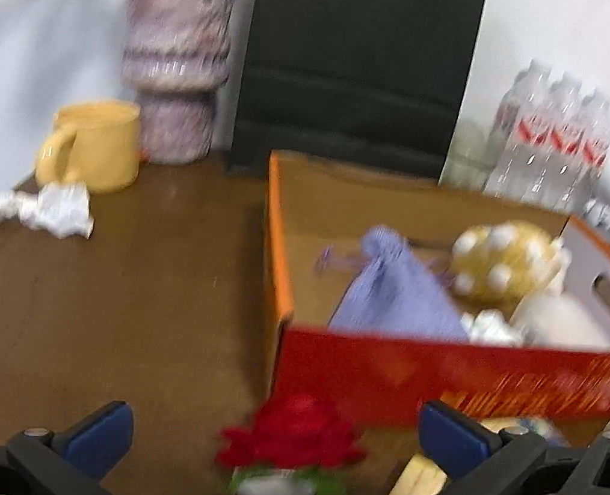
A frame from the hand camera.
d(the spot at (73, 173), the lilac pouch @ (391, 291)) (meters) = 0.332
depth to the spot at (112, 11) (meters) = 0.528
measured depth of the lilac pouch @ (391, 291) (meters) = 0.307
